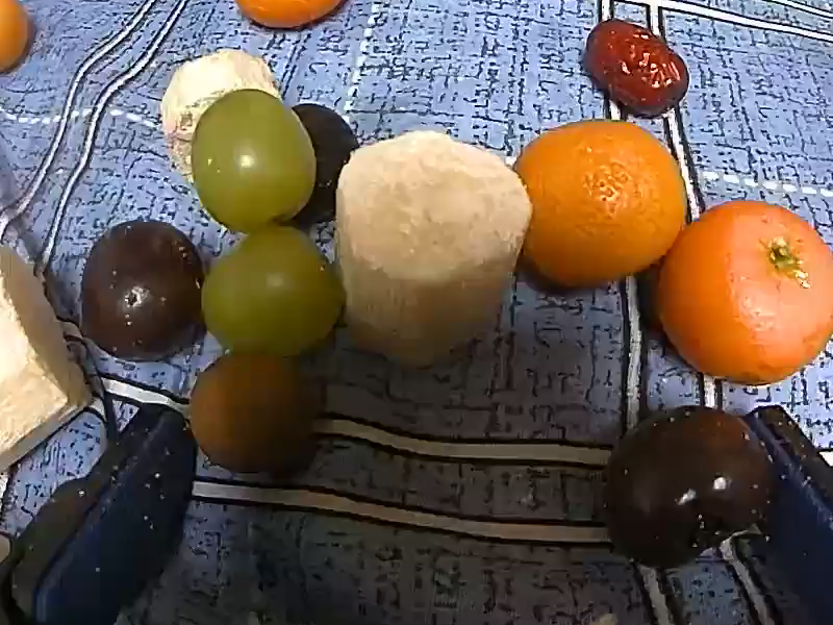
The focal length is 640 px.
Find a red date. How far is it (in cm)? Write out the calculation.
Pixel: (631, 65)
Edges: (594, 29), (675, 106)
Span in pixels = sqrt((675 - 594)^2 + (106 - 29)^2) = 112 px
Real span: about 2.9 cm
Depth = focal length * real span / span in pixels = 640 * 2.9 / 112 = 16.6 cm
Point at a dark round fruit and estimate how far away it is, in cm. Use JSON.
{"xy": [688, 478], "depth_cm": 8.3}
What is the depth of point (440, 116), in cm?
15.7
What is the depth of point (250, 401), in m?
0.096
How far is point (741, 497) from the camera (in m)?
0.082
